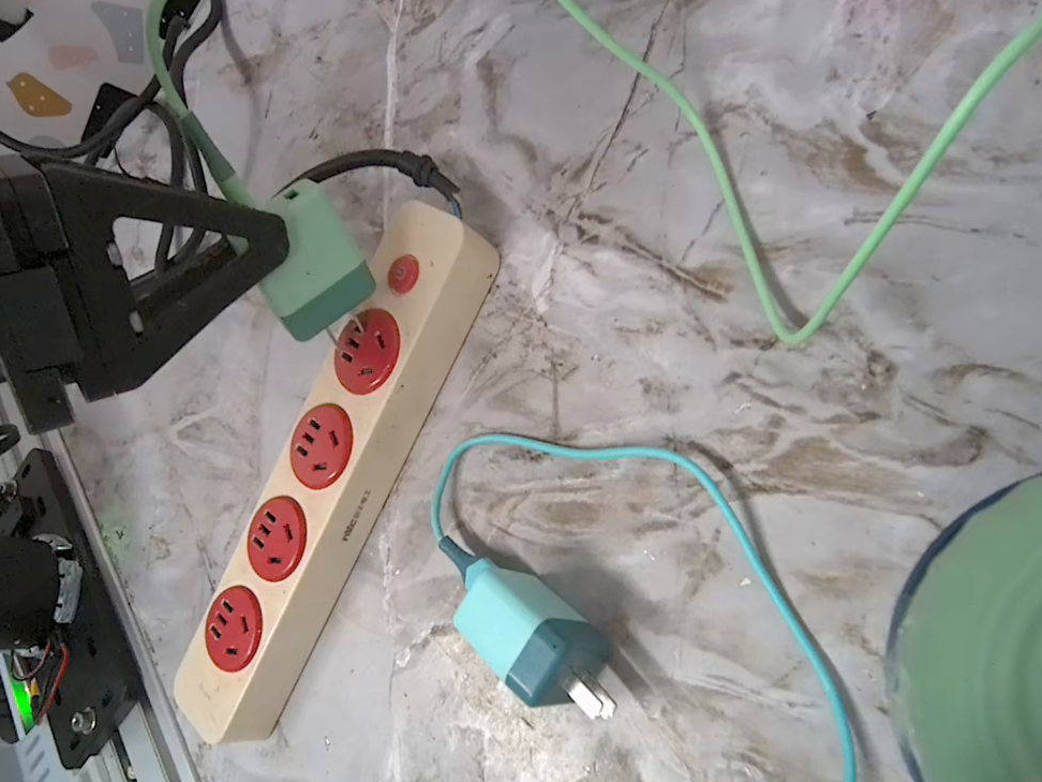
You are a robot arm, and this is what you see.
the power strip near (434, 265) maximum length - 10 in.
